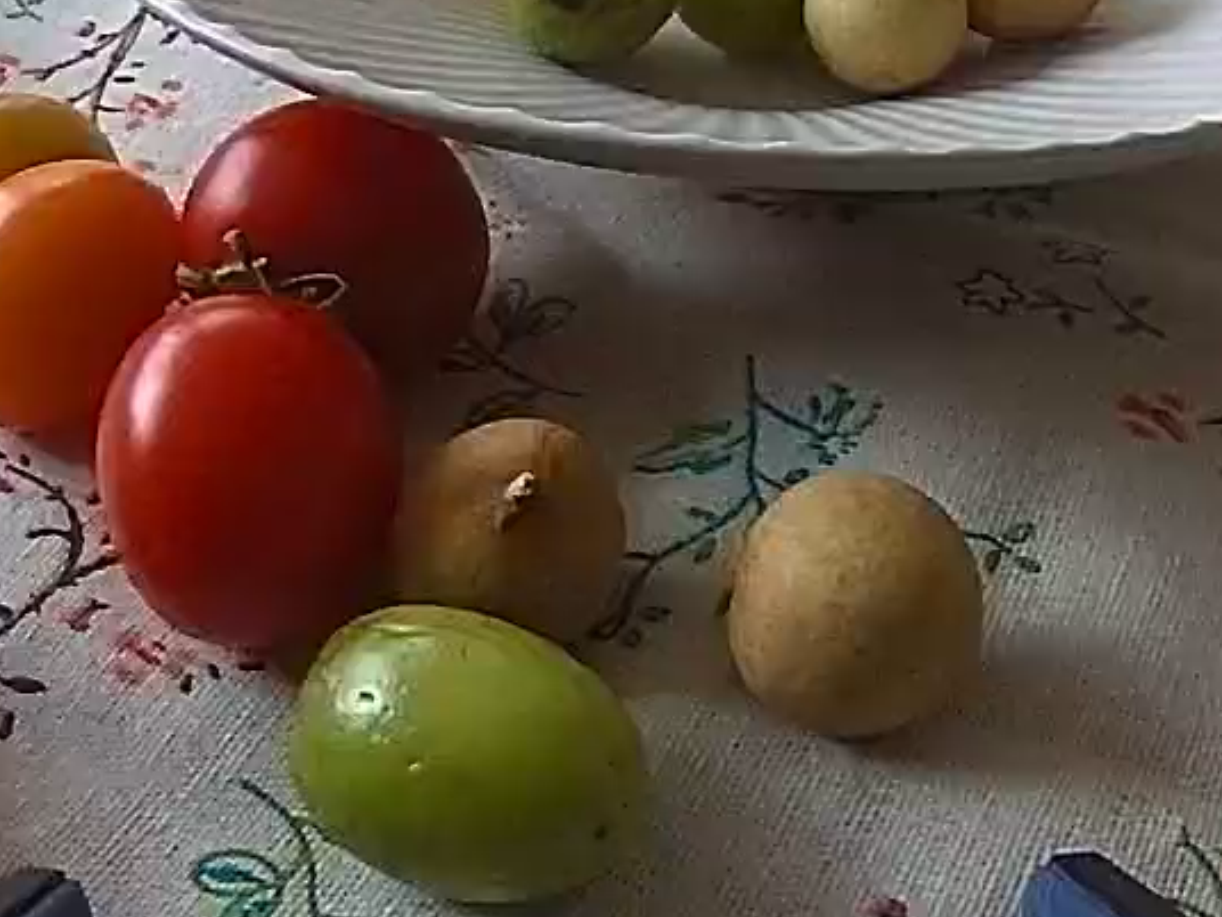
Find the true width of the green fruit located at [443, 742]. Give it in cm. Answer: 3 centimetres.
camera to the green fruit located at [443, 742] distance pls
Give it in cm. Answer: 15 centimetres.
